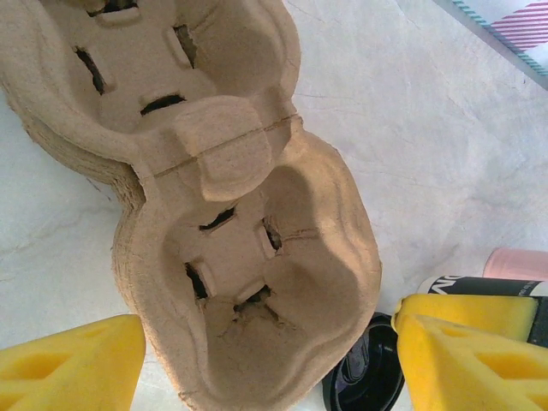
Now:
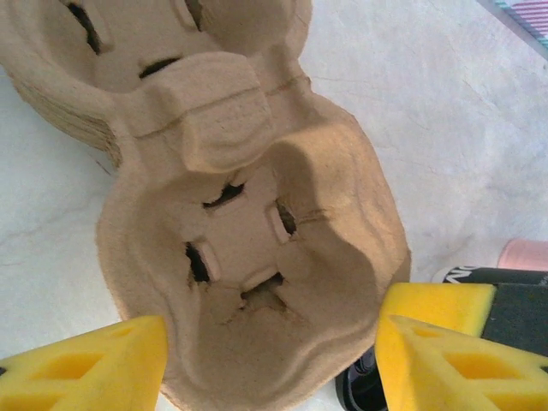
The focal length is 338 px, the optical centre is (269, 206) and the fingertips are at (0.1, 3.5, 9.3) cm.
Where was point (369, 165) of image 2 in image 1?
[350, 192]
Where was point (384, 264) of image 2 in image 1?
[361, 275]
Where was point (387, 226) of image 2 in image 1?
[364, 243]
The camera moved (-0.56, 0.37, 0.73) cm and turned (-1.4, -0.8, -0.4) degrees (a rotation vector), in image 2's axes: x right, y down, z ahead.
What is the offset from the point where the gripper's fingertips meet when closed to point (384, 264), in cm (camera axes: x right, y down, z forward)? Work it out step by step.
Match in image 1: (361, 275)
Lens distortion: small
With the camera's turn undone = (361, 275) rotated by (1.4, 0.8, 0.4) degrees = (365, 267)
Disparity in x = 365 − 384 = -19 px
Pixels from centre = 365 − 269 = 96 px
Depth = (focal length × move right − pixels from centre × move ahead) / disparity = (338 × (-0.56) − 96 × 0.73) / (-19) = (-189.28 − 70.08) / (-19) = -259.36 / (-19) = 13.7 cm
Right of the camera = (x − centre x) × depth / focal length = (384 − 269) × 13.7 / 338 = 4.7 cm
Down from the camera = (y − centre y) × depth / focal length = (264 − 206) × 13.7 / 338 = 2.4 cm
From the fingertips = (right, down, depth) − fingertips = (4.7, 2.4, 13.7) − (0.1, 3.5, 9.3) = (4.6, -1.1, 4.4) cm
Between the fingers? no
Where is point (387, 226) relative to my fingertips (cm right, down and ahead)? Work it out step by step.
Match in image 1: (364, 243)
Lens distortion: small
With the camera's turn undone = (364, 243) rotated by (1.4, 0.8, 0.4) degrees = (369, 235)
Disparity in x = 369 − 387 = -18 px
Pixels from centre = 369 − 269 = 100 px
Depth = (focal length × move right − pixels from centre × move ahead) / disparity = (338 × (-0.56) − 100 × 0.73) / (-18) = (-189.28 − 73) / (-18) = -262.28 / (-18) = 14.6 cm
Right of the camera = (x − centre x) × depth / focal length = (387 − 269) × 14.6 / 338 = 5.1 cm
Down from the camera = (y − centre y) × depth / focal length = (226 − 206) × 14.6 / 338 = 0.9 cm
From the fingertips = (right, down, depth) − fingertips = (5.1, 0.9, 14.6) − (0.1, 3.5, 9.3) = (5.0, -2.6, 5.3) cm
Between the fingers? no
